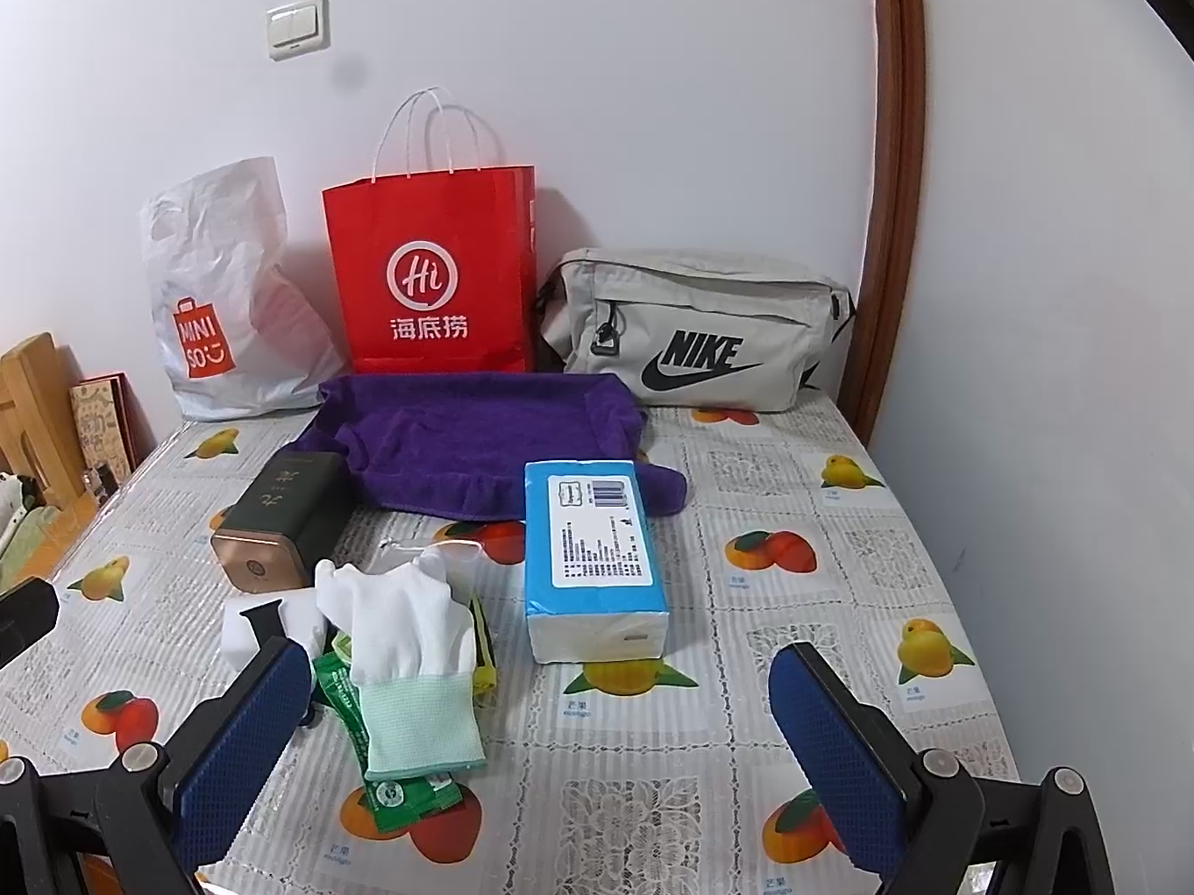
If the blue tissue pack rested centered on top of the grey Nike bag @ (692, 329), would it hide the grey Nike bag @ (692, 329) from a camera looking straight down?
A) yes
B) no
B
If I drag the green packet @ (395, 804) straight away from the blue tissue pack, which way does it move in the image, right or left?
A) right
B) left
B
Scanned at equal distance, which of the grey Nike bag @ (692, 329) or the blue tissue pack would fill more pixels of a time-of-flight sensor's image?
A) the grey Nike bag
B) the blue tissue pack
A
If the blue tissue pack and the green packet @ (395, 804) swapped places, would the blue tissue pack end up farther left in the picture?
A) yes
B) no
A
